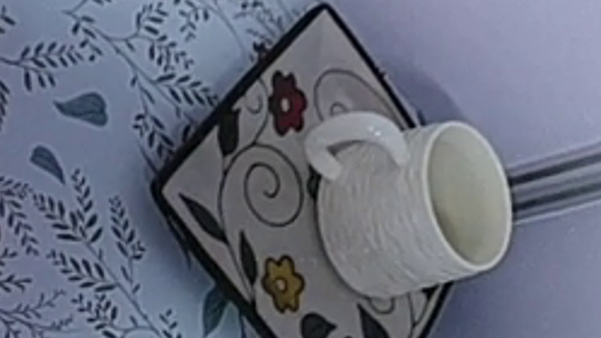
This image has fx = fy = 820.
How wide does the hand have to open to take the white mug? Tell me briefly. Answer: A gripper closing on the white mug needs an opening of about 12.0 centimeters.
Camera distance of the white mug? Tell me briefly. Answer: The depth of the white mug is 44.7 centimeters.
